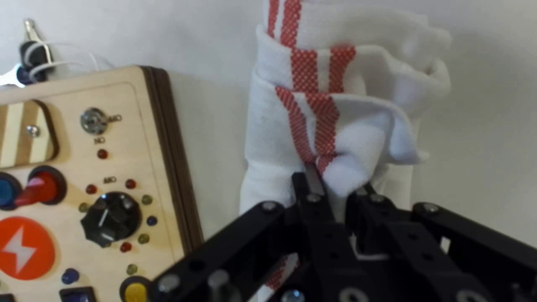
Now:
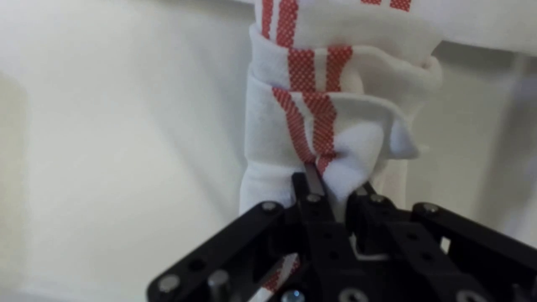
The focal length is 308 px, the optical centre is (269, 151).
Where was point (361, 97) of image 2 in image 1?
moved
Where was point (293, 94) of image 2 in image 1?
moved
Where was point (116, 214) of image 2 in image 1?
hidden
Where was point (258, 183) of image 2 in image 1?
moved
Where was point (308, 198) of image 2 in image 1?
on the gripper
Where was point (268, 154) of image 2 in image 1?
moved
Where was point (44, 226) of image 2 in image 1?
hidden
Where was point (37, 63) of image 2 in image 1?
[253, 57]
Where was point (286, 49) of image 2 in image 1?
moved
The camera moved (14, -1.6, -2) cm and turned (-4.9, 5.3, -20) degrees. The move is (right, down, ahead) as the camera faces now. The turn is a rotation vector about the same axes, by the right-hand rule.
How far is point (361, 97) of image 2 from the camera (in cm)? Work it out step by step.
Same point in image 1: it moved, so can't triangulate
Estimated depth ≈ 12.9 cm
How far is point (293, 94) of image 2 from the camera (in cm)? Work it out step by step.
Same point in image 1: it moved, so can't triangulate
Estimated depth ≈ 13.3 cm
